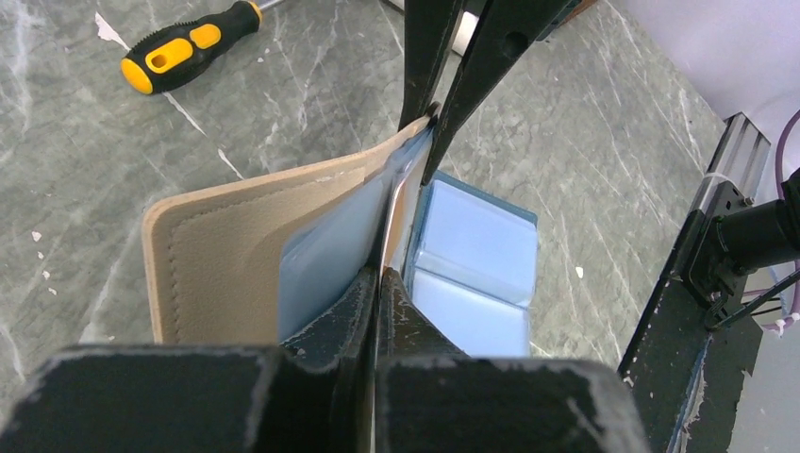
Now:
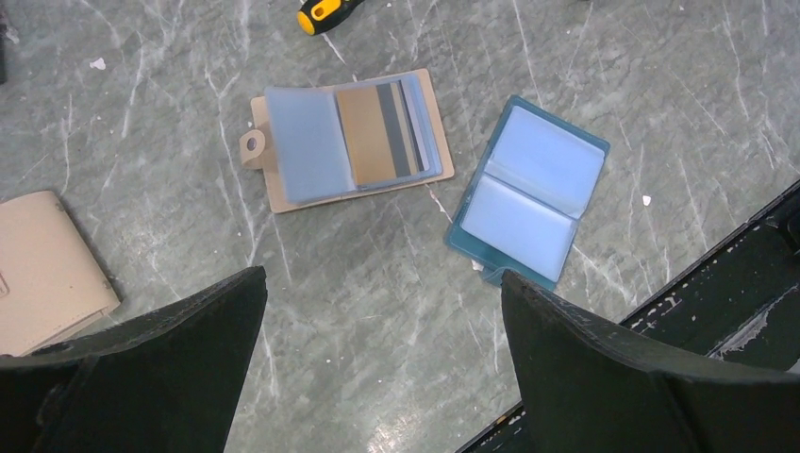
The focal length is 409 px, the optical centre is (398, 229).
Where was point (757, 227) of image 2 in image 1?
[667, 283]
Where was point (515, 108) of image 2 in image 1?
[436, 182]
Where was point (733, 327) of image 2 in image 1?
[683, 395]
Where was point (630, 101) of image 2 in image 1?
[540, 168]
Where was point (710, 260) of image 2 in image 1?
[645, 326]
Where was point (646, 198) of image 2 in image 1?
[579, 270]
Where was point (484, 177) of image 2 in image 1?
[418, 273]
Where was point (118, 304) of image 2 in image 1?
out of view
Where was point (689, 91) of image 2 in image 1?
[582, 155]
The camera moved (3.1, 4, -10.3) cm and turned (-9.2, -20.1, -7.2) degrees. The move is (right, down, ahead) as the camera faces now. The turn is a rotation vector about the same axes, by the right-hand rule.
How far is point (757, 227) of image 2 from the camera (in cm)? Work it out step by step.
In image 1: (667, 283)
Lens distortion: small
Corrected for the turn = (667, 283) rotated by (9.2, 20.1, 7.2) degrees = (929, 281)
Disparity in x = 929 - 757 = 172 px
Pixels from centre = 929 - 398 = 531 px
Depth = (focal length * move right - pixels from centre * move ahead) / disparity = (409 * 3.1 - 531 * (-10.3)) / 172 = (1267.9 - (-5469.3)) / 172 = 6737.2 / 172 = 39.2 cm
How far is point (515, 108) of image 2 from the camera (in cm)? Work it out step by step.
In image 1: (436, 182)
Lens distortion: small
Corrected for the turn = (436, 182) rotated by (9.2, 20.1, 7.2) degrees = (608, 120)
Disparity in x = 608 - 515 = 93 px
Pixels from centre = 608 - 398 = 210 px
Depth = (focal length * move right - pixels from centre * move ahead) / disparity = (409 * 3.1 - 210 * (-10.3)) / 93 = (1267.9 - (-2163)) / 93 = 3430.9 / 93 = 36.9 cm
